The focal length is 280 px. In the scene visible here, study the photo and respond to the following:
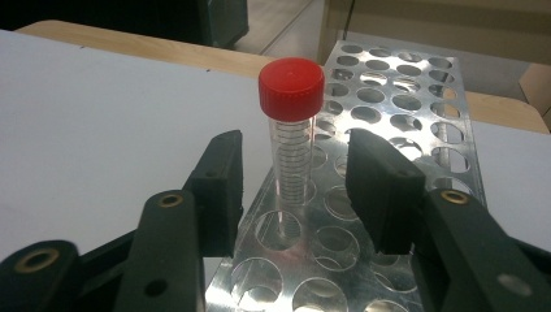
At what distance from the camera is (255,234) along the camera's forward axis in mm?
117

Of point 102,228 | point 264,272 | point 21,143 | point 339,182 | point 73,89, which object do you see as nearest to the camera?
point 264,272

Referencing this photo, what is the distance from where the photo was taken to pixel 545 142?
27.7 centimetres

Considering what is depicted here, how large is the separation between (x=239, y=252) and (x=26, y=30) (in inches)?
23.90

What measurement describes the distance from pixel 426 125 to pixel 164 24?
4.795ft

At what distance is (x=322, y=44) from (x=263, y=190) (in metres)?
1.495

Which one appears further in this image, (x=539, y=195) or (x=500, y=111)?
(x=500, y=111)

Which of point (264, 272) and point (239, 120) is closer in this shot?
point (264, 272)

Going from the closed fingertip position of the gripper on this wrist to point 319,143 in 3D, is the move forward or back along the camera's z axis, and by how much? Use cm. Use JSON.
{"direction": "forward", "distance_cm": 4.5}

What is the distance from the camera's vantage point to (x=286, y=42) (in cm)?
208.0

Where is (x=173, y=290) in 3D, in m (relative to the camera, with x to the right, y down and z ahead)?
(-0.017, 0.023, 0.047)

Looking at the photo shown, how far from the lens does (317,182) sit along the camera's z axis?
0.447ft

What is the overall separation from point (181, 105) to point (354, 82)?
0.185 m

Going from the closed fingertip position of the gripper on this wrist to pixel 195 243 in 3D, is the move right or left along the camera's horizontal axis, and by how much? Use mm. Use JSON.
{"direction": "left", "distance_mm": 25}

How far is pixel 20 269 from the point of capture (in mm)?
52

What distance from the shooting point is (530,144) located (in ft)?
0.901

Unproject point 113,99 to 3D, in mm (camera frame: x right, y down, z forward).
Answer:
(-178, -62, 309)

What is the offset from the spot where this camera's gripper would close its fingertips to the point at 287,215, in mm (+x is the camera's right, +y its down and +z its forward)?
(-3, 19, 11)

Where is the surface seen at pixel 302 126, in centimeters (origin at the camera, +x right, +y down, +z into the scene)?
(0.9, -1.0, 9.3)

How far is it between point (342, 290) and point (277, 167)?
0.052 metres

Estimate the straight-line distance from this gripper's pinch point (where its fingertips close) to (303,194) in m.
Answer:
0.017

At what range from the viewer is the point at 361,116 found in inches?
6.94

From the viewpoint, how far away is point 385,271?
0.106 meters

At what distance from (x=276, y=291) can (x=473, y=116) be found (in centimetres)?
34.8

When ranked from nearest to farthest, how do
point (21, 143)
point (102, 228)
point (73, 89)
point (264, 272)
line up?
point (264, 272)
point (102, 228)
point (21, 143)
point (73, 89)

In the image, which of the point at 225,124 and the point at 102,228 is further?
the point at 225,124

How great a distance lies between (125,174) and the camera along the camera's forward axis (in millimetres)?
233
